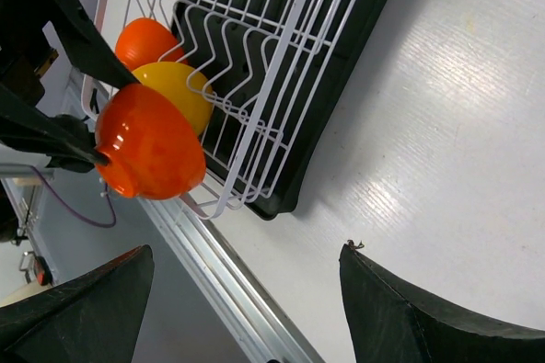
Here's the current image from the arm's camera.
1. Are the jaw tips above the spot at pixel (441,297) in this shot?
Yes.
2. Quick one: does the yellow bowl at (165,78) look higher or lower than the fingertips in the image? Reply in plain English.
In the image, the yellow bowl at (165,78) appears higher than the fingertips.
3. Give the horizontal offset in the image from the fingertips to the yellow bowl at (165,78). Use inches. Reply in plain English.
3.8 in left.
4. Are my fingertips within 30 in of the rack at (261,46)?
Yes.
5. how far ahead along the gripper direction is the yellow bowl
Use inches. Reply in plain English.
Approx. 10.9 in.
